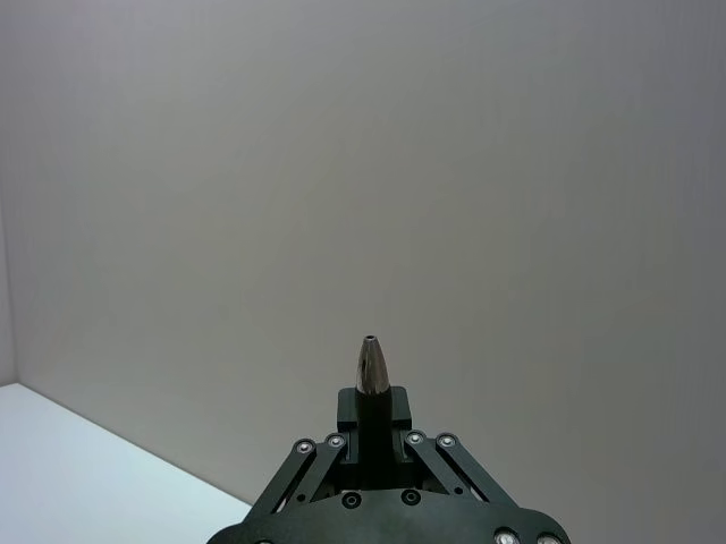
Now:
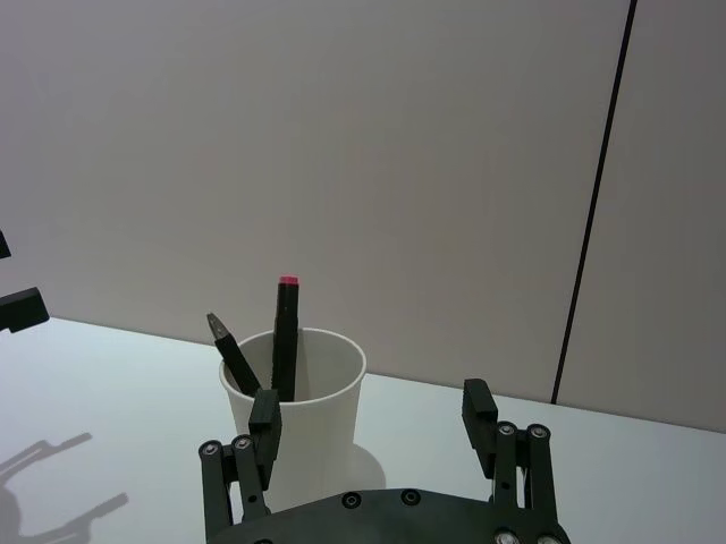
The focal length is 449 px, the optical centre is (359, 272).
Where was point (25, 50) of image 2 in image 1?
[163, 197]
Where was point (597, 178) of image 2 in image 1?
out of view
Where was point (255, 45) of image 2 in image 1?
[365, 196]
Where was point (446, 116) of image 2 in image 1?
[607, 292]
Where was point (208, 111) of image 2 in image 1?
[310, 262]
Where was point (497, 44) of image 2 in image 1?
[691, 201]
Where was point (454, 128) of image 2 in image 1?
[620, 310]
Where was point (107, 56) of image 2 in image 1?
[224, 203]
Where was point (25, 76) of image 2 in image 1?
[159, 219]
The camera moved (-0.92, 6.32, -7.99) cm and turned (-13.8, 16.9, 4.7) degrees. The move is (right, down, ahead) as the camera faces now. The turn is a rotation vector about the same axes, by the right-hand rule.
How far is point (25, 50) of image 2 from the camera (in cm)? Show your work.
In image 1: (163, 197)
Lens distortion: small
Corrected for the turn = (163, 197) rotated by (13.8, -16.9, -4.7) degrees = (-64, 76)
Disparity in x = -64 - 25 = -89 px
Pixels from centre = -64 - 359 = -423 px
Depth = (focal length × move right - pixels from centre × move ahead) / disparity = (449 × (-0.92) - (-423) × (-7.99)) / (-89) = (-413.08 - 3379.77) / (-89) = -3792.85 / (-89) = 42.6 cm
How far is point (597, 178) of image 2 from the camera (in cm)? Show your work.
In image 1: out of view, so can't triangulate
Depth by eye ≈ 33.8 cm
